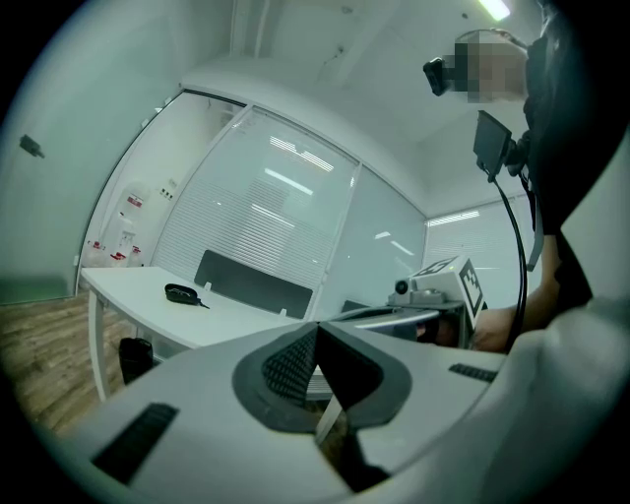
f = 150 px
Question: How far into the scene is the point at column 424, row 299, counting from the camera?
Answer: 132 millimetres

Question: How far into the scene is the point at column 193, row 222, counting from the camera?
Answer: 830 millimetres

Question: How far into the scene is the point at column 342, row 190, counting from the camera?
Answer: 1268 millimetres

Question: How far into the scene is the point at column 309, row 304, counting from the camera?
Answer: 1047 millimetres

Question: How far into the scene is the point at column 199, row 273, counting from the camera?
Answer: 790 millimetres

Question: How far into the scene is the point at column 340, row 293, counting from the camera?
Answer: 1159 millimetres

